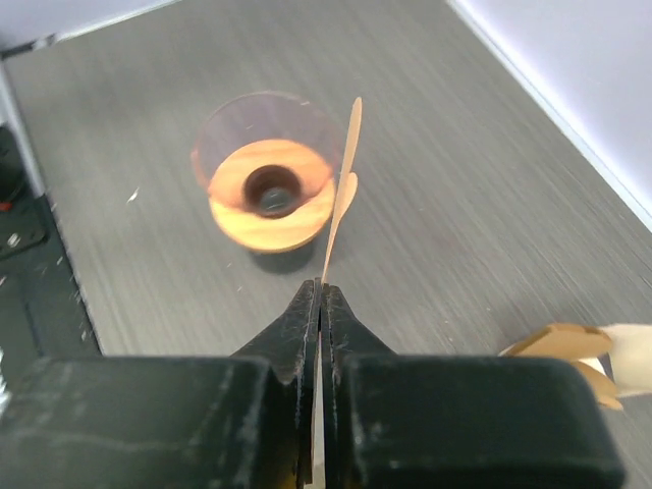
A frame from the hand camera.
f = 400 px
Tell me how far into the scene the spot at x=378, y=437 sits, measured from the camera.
3 cm
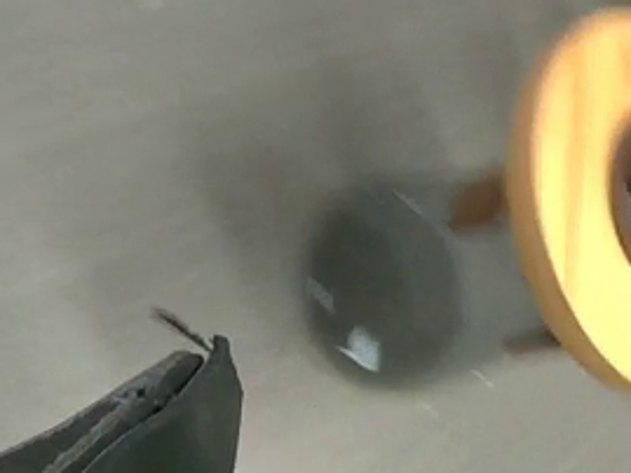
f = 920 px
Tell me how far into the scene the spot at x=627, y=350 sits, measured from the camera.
25 cm
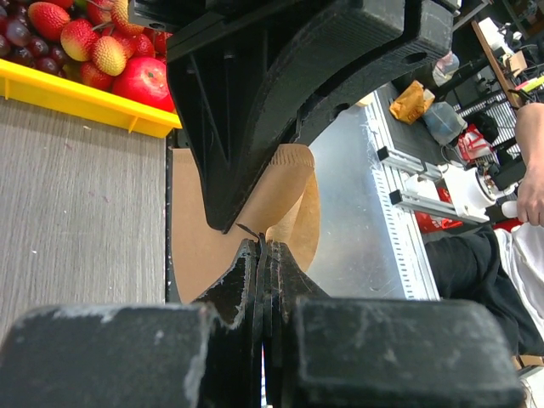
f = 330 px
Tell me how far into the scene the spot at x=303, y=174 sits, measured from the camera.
13 cm
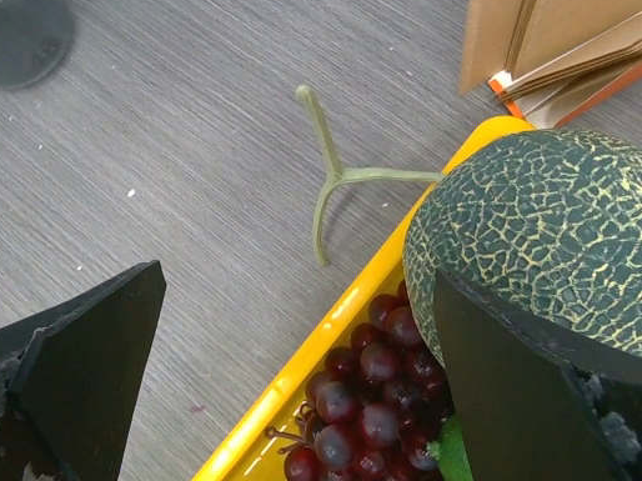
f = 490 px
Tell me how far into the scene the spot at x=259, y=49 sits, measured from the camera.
33 cm
